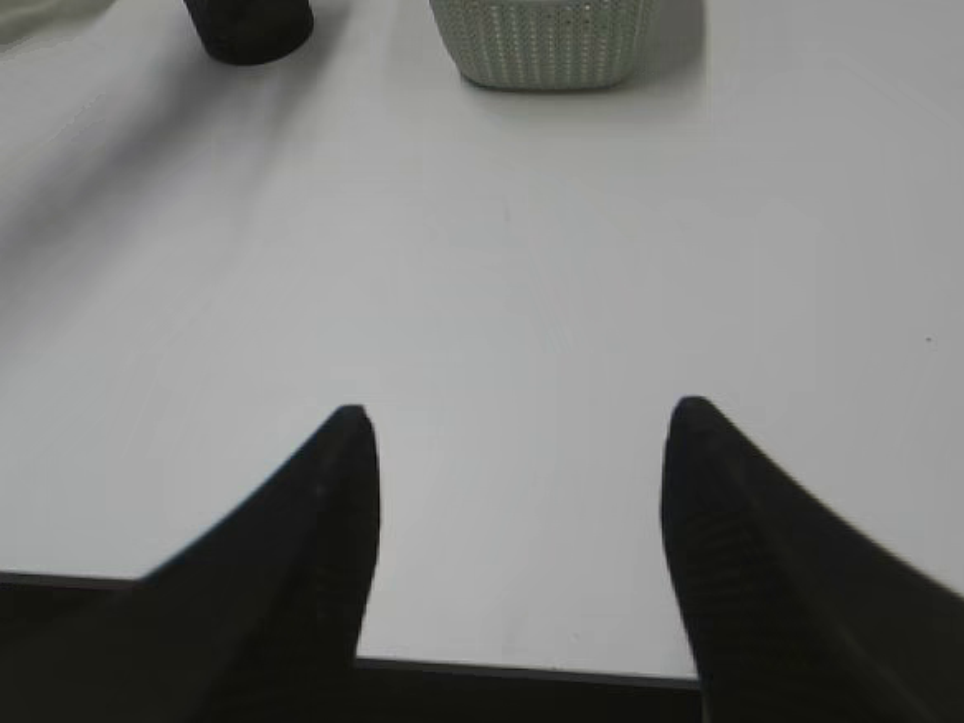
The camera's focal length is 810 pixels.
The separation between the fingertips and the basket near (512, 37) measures 403 millimetres.
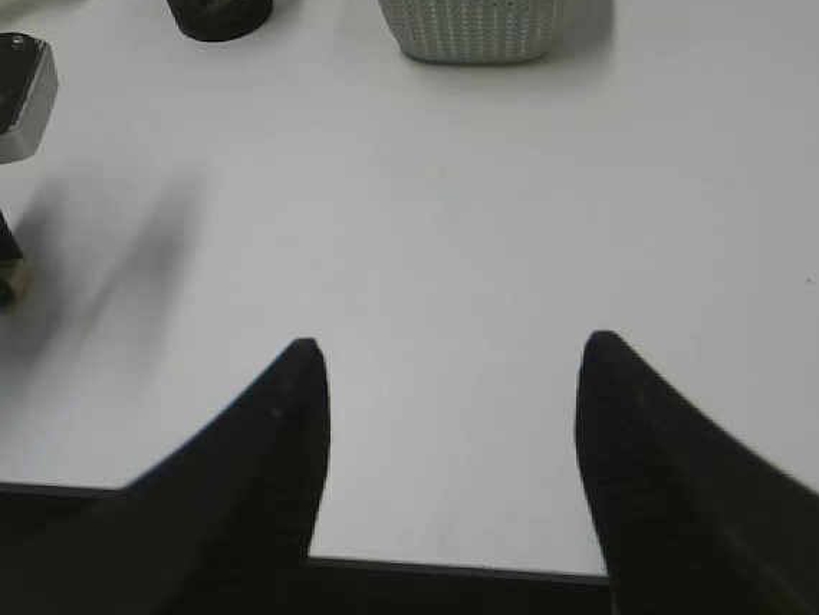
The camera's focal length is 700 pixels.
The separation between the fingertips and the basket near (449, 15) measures 401 millimetres.
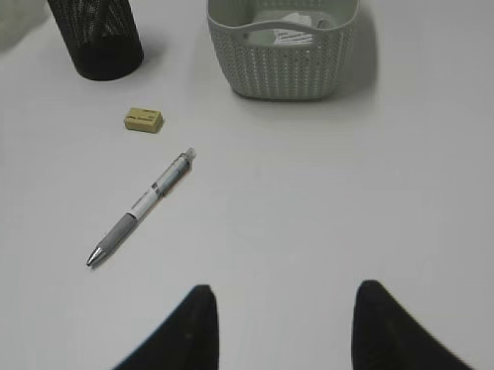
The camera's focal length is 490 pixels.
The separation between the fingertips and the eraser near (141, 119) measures 418 millimetres.
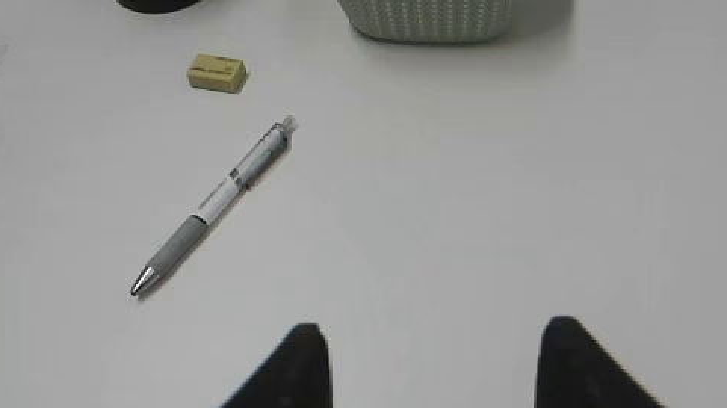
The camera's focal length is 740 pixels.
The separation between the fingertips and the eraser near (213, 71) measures 418 millimetres.
